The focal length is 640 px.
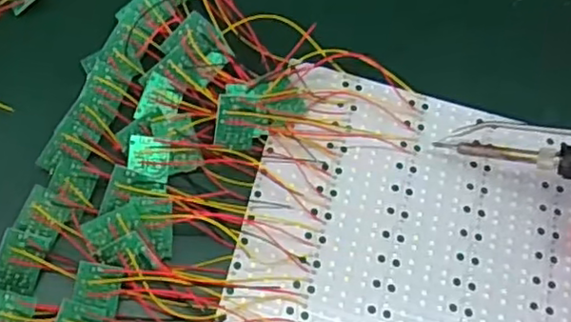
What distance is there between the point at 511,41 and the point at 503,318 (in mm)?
216

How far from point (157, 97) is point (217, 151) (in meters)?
0.054

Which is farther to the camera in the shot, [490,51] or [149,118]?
[490,51]

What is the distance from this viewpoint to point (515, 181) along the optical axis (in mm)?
448

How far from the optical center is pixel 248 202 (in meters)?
0.412

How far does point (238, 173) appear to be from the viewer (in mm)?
416

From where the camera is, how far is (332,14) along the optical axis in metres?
0.549

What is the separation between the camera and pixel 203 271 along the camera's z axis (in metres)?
0.388

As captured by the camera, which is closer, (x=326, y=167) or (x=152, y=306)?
(x=152, y=306)

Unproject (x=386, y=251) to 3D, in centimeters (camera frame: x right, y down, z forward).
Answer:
(6.0, 5.5, 41.6)

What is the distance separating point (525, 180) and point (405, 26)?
0.488ft

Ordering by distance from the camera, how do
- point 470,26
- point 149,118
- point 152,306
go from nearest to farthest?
point 152,306 < point 149,118 < point 470,26

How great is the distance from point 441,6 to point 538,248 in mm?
191

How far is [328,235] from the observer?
1.351ft

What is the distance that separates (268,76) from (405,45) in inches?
5.51

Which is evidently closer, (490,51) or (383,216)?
(383,216)

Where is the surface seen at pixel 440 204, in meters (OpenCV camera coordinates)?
(0.096, 0.027, 0.433)

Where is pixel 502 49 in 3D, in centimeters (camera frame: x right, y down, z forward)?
(16.2, -8.6, 52.0)

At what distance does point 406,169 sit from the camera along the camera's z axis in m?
0.438

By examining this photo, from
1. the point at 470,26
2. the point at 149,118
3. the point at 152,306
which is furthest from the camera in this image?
the point at 470,26

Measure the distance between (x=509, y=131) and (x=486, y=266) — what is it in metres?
0.096

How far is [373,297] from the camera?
0.403m

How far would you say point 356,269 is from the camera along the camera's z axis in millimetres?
407
